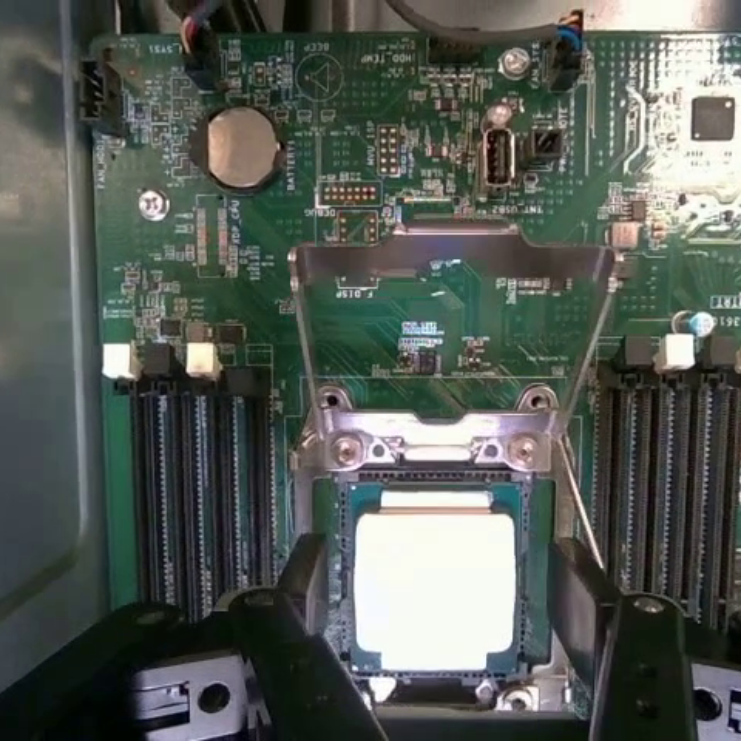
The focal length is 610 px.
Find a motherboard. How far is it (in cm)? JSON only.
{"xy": [431, 286], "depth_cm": 16.0}
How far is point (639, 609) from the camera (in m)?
0.10
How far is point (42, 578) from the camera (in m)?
0.14
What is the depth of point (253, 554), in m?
0.17
